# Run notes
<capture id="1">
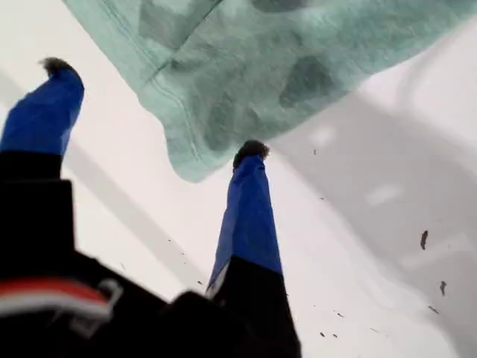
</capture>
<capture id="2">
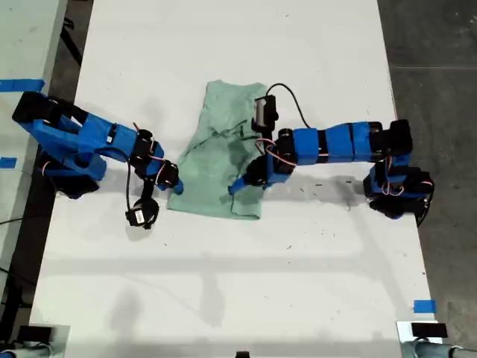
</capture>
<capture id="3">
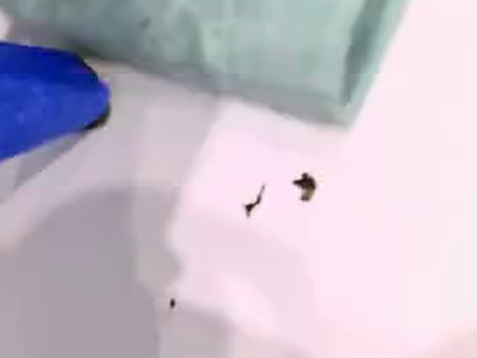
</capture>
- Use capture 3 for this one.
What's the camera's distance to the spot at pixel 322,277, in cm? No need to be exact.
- 8cm
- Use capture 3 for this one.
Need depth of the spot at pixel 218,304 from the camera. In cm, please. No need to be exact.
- 8cm
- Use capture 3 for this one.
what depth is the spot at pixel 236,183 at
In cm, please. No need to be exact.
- 8cm
